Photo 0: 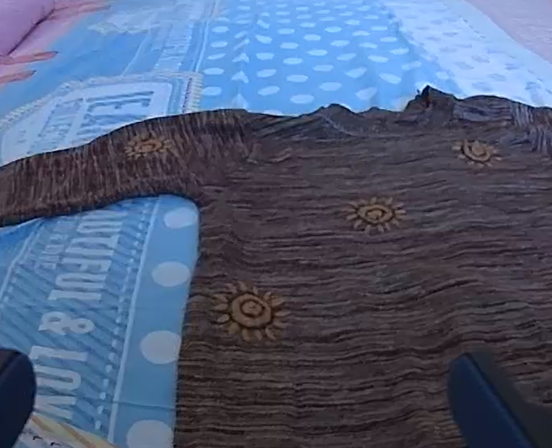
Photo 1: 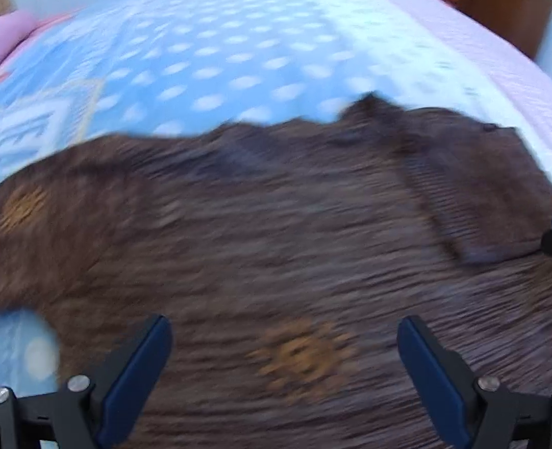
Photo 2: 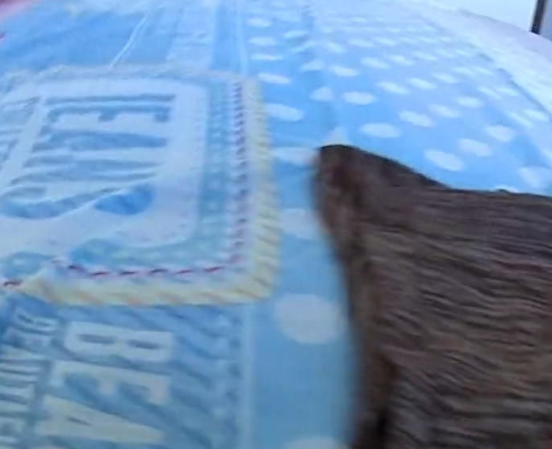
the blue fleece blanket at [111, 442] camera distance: 5.7 inches
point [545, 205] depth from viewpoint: 11.1 inches
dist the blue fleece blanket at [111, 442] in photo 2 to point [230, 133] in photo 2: 9.3 inches
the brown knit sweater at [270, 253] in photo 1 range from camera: 8.0 inches
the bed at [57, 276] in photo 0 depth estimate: 15.2 inches
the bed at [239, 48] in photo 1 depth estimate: 15.6 inches
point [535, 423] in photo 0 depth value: 3.1 inches
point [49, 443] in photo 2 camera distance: 5.5 inches
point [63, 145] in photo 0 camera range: 22.6 inches
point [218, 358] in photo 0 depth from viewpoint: 12.5 inches
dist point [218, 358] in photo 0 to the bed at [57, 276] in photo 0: 6.5 inches
